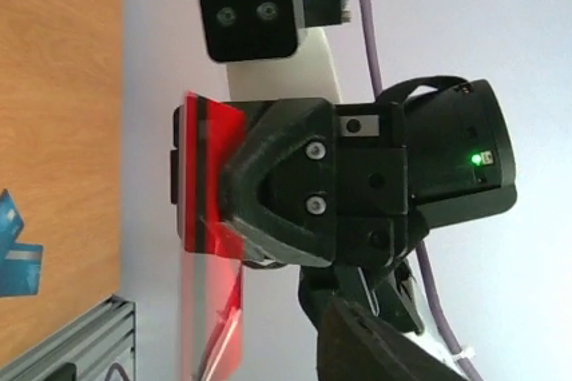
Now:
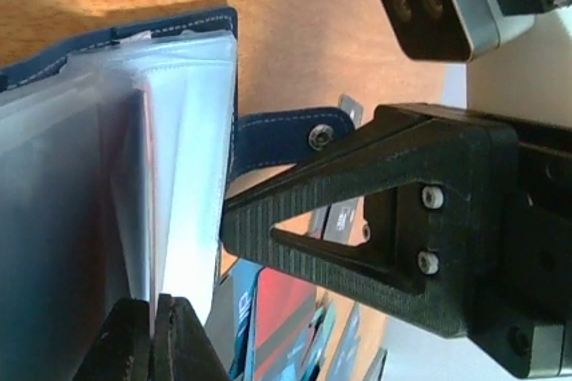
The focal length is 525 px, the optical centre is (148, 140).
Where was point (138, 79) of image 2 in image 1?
out of view
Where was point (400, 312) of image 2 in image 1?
moved
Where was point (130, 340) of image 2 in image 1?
on the gripper
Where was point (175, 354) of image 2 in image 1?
on the gripper
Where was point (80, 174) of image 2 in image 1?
out of view
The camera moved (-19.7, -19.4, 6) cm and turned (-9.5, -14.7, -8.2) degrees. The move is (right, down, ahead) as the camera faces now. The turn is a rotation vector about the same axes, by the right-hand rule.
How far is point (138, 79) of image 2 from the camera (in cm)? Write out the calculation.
In image 1: out of view, so can't triangulate
Depth ≈ 11.7 cm
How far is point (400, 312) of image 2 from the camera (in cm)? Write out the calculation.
In image 1: it moved, so can't triangulate
Depth ≈ 16.3 cm
